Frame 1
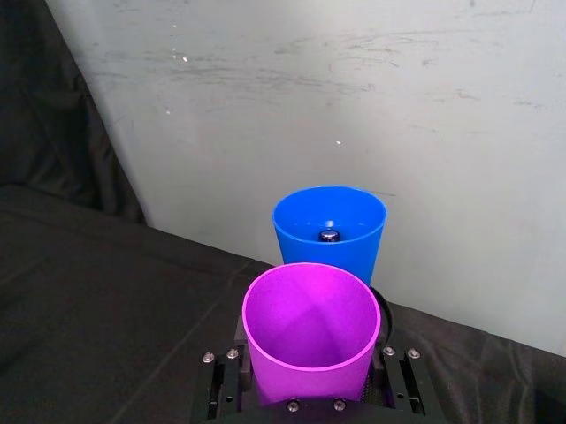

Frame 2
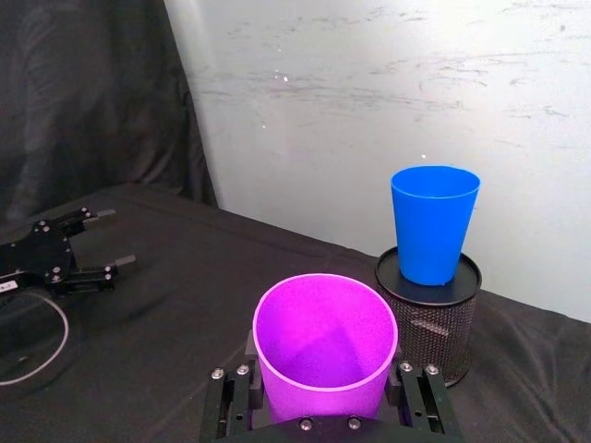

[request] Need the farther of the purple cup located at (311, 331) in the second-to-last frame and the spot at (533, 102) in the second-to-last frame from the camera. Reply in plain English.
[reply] Given the purple cup located at (311, 331) in the second-to-last frame and the spot at (533, 102) in the second-to-last frame, the farther one from the lens is the spot at (533, 102) in the second-to-last frame.
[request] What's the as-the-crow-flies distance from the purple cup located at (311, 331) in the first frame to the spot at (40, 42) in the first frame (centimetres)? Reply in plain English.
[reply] The estimated distance from the spot at (40, 42) in the first frame to the purple cup located at (311, 331) in the first frame is 83.4 centimetres.
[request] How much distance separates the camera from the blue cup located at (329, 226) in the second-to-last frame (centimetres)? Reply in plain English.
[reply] The estimated depth of the blue cup located at (329, 226) in the second-to-last frame from the camera is 22.6 centimetres.
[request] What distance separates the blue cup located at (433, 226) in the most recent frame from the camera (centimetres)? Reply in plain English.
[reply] The blue cup located at (433, 226) in the most recent frame appears at a camera distance of 25.8 centimetres.
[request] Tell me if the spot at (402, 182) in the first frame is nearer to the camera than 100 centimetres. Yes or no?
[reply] Yes.
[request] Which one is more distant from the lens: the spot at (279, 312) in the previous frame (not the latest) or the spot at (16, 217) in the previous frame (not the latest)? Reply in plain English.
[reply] For the spot at (279, 312) in the previous frame (not the latest) versus the spot at (16, 217) in the previous frame (not the latest), the deeper object is the spot at (16, 217) in the previous frame (not the latest).
